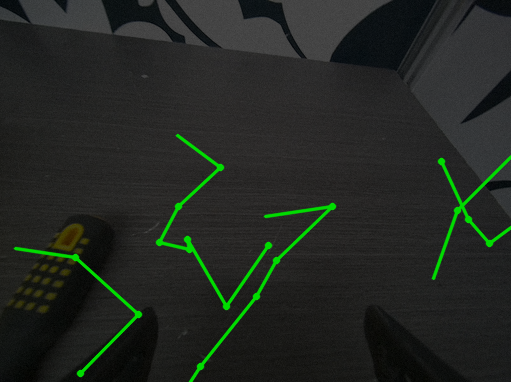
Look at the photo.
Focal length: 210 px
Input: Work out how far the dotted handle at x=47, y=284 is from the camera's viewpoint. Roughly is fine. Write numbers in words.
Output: one hundred fourteen millimetres
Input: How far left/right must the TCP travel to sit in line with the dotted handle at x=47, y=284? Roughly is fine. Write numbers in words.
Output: left one hundred fourteen millimetres
